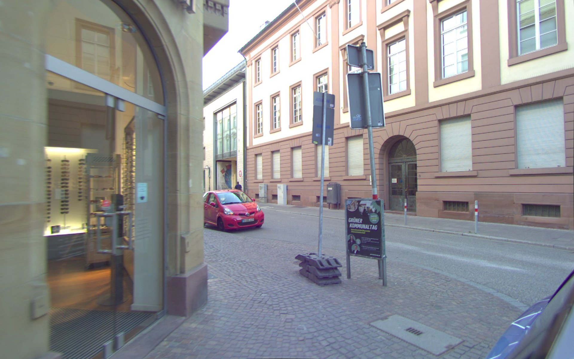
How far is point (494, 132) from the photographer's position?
10.9 meters

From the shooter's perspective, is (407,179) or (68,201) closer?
(68,201)

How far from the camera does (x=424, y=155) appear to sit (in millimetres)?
13204

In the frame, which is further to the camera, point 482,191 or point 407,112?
point 407,112

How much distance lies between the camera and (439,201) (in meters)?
12.6

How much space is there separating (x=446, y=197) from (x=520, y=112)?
3.89 meters

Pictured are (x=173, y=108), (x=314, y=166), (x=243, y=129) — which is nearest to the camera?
(x=173, y=108)

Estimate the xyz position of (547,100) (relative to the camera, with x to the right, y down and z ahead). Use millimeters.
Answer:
(8808, -2433, 9888)

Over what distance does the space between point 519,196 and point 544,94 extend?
10.9 ft

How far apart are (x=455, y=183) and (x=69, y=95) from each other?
515 inches

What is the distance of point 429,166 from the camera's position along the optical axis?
13.0m

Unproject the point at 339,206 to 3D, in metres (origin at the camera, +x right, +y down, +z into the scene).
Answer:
(3.26, 1.68, 17.17)

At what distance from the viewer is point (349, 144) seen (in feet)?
56.3

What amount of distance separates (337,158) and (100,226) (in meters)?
13.8

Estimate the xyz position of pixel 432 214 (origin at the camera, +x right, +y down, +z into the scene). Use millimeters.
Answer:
(6470, 1605, 12850)

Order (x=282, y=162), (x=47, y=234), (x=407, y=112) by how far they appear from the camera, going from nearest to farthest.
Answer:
(x=47, y=234), (x=407, y=112), (x=282, y=162)

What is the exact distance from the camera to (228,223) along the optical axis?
33.1ft

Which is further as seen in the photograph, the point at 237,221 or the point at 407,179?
the point at 407,179

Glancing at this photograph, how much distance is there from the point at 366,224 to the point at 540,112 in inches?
269

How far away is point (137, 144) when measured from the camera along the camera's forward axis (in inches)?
139

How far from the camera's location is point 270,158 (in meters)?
23.9

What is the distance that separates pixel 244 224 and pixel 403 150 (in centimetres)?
1069

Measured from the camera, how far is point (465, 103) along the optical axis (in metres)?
11.8
